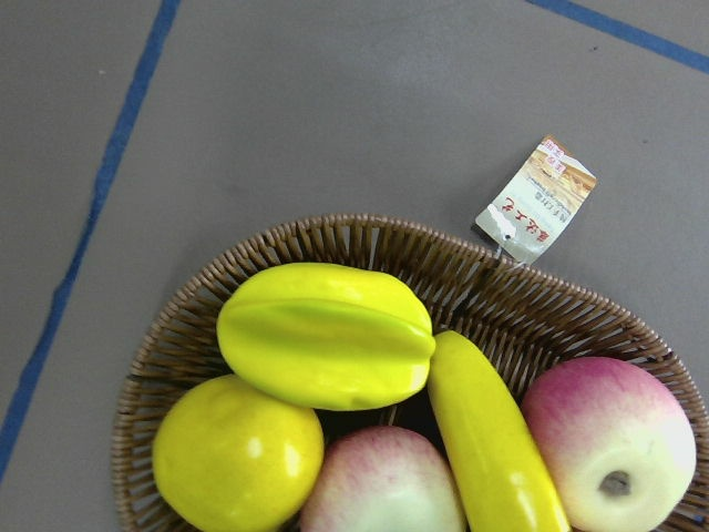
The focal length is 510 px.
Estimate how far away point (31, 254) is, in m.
0.281
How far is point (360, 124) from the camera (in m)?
0.297
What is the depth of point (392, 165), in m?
0.298
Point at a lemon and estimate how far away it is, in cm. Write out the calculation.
Location: (237, 451)
Opposite edges: (161, 426), (308, 492)
Size in pixels = sqrt((308 - 161)^2 + (492 - 426)^2) = 161 px
Real size ≈ 7.2 cm
Distance from the camera = focal length * real size / size in pixels = 510 * 7.2 / 161 = 22.8 cm
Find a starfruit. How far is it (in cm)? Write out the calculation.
Location: (328, 337)
Opposite edges: (219, 318), (431, 353)
Size in pixels = sqrt((431 - 219)^2 + (353 - 318)^2) = 215 px
Real size ≈ 9.9 cm
Distance from the camera = focal length * real size / size in pixels = 510 * 9.9 / 215 = 23.5 cm
